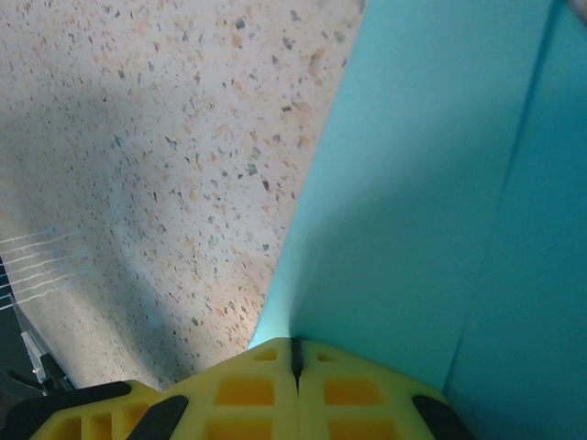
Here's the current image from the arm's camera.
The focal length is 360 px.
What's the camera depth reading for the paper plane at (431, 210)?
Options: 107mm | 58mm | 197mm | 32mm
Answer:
58mm
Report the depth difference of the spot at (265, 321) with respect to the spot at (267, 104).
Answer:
22mm.
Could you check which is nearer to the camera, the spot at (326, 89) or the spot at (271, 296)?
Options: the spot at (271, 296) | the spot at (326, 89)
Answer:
the spot at (326, 89)
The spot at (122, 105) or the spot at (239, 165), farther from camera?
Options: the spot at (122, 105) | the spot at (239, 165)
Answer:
the spot at (122, 105)
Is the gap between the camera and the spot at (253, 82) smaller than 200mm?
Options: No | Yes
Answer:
Yes
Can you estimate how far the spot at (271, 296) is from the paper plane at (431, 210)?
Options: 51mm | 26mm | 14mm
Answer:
51mm
